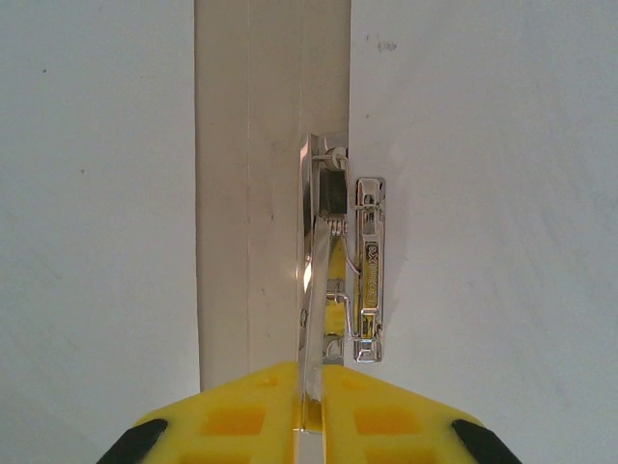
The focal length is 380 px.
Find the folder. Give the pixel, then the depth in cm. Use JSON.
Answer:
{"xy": [246, 145], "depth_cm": 14.2}

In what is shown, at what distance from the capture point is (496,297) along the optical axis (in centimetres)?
14.4

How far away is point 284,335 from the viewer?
0.488ft

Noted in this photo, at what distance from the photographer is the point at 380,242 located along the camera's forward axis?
143 millimetres

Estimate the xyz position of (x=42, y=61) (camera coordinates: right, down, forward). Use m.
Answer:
(-0.101, -0.066, 0.143)

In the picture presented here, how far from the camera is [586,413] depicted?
14.7 centimetres

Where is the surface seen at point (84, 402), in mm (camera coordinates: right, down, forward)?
(-93, 69, 156)

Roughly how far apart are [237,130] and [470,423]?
0.388 ft

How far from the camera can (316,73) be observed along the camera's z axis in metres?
0.14

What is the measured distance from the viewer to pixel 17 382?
15.7cm

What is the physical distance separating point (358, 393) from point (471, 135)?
10.6cm

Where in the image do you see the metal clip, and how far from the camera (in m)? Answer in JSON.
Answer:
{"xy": [340, 251], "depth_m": 0.142}

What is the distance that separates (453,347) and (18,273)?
0.17m

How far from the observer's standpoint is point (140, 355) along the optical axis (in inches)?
6.00

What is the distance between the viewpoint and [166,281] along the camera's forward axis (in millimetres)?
149

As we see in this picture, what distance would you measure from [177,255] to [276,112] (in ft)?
0.22
